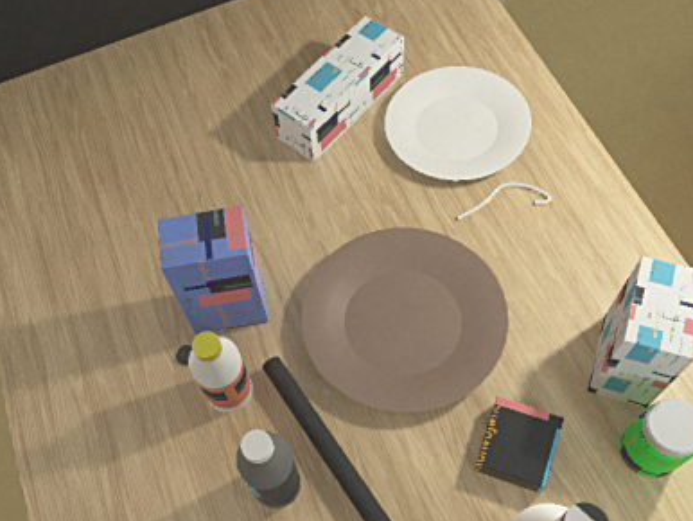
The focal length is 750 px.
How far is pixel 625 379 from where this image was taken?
829mm

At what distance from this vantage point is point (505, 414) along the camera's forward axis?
845 millimetres

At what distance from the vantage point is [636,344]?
75.7 cm

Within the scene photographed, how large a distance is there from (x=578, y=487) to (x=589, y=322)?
0.665 feet

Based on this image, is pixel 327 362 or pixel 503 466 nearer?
pixel 503 466

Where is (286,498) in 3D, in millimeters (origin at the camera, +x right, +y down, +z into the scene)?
(-65, 260, 800)

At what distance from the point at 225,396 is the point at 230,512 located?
0.436ft

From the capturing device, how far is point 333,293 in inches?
37.32

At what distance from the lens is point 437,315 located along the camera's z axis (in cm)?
93.5

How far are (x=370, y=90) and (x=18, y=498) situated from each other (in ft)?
3.678

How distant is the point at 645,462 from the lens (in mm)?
795

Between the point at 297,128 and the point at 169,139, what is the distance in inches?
8.04

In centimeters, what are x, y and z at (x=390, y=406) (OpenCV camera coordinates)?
(5.0, 16.8, 86.1)

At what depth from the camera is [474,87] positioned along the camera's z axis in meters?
1.104

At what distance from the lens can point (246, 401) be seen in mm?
886

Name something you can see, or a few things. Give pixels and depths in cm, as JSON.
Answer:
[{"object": "hammer", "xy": [367, 505], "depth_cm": 80.1}, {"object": "plate", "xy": [458, 123], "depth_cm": 108.2}]
